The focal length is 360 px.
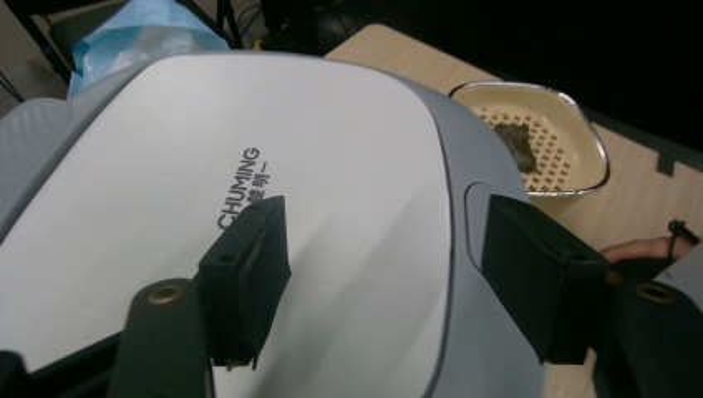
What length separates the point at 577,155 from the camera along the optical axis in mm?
360

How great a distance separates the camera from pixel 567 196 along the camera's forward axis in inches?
11.97

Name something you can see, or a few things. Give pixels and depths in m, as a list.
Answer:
- cream strainer basket [547, 141]: 0.372 m

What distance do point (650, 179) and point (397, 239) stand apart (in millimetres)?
541

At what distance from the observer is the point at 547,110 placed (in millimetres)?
384

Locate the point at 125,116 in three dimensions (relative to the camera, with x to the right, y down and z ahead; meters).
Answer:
(-0.101, -0.037, 0.160)

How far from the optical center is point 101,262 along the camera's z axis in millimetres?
114

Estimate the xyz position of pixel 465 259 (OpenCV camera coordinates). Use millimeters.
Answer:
(40, 21, 127)

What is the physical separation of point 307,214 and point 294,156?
0.031m

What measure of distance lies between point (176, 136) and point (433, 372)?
139mm

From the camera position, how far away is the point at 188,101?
169mm

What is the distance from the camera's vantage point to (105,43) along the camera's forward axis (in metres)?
0.183

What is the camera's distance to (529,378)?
11.3cm

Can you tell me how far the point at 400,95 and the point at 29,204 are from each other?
0.161 metres

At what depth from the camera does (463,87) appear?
372mm

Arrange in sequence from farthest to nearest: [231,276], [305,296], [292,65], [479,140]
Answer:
[292,65]
[479,140]
[305,296]
[231,276]

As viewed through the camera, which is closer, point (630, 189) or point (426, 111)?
point (426, 111)

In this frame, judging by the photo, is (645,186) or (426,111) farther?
(645,186)
